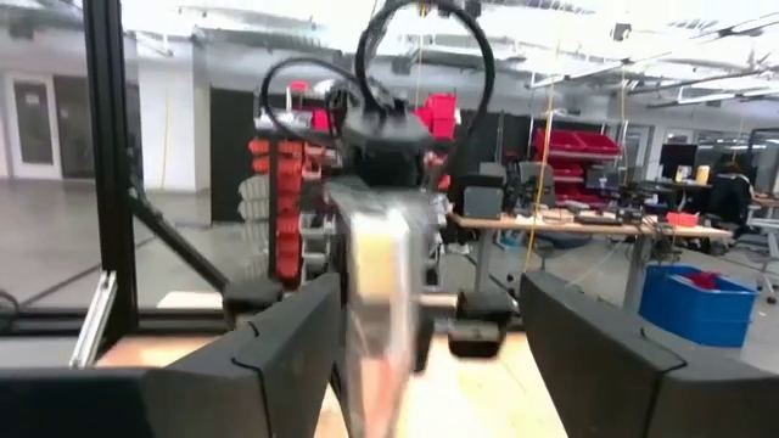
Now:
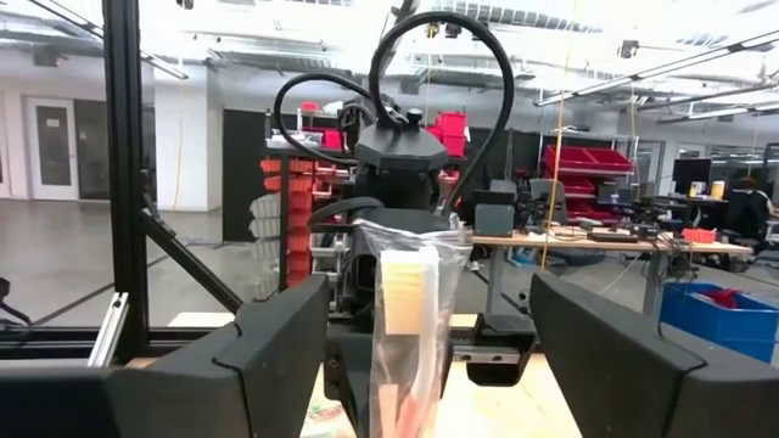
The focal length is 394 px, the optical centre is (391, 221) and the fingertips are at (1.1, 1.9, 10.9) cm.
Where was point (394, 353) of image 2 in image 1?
[374, 329]
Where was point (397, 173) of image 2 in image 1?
[383, 156]
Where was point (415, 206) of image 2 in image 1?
[400, 188]
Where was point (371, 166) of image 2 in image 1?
[358, 148]
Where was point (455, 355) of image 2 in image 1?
[436, 331]
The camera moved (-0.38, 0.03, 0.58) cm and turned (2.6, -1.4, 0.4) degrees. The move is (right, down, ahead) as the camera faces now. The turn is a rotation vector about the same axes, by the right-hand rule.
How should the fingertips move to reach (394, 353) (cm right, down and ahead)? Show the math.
Same point in image 1: (374, 329)
Lens distortion: small, but the parallax is too slight for a reliable depth
Depth ≈ 12.2 cm
Right of the camera = (x - centre x) · depth / focal length = (394 - 391) · 12.2 / 394 = 0.1 cm
Down from the camera = (y - centre y) · depth / focal length = (353 - 221) · 12.2 / 394 = 4.1 cm
From the fingertips = (right, down, depth) - fingertips = (0.1, 4.1, 12.2) - (1.1, 1.9, 10.9) = (-1.0, 2.2, 1.3) cm
If I closed now, would that point be between the fingertips? no
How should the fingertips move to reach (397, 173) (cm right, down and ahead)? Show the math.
Same point in image 1: (383, 156)
Lens distortion: small
With the camera's turn undone = (383, 156) rotated by (-2.6, 1.4, -0.4) degrees = (392, 174)
Parallax in x = 392 - 397 = -5 px, too small to triangulate
Depth ≈ 26.6 cm
Right of the camera = (x - centre x) · depth / focal length = (397 - 391) · 26.6 / 394 = 0.4 cm
Down from the camera = (y - centre y) · depth / focal length = (173 - 221) · 26.6 / 394 = -3.2 cm
From the fingertips = (right, down, depth) - fingertips = (0.4, -3.2, 26.6) - (1.1, 1.9, 10.9) = (-0.7, -5.1, 15.7) cm
If I closed now, would that point be between the fingertips? no
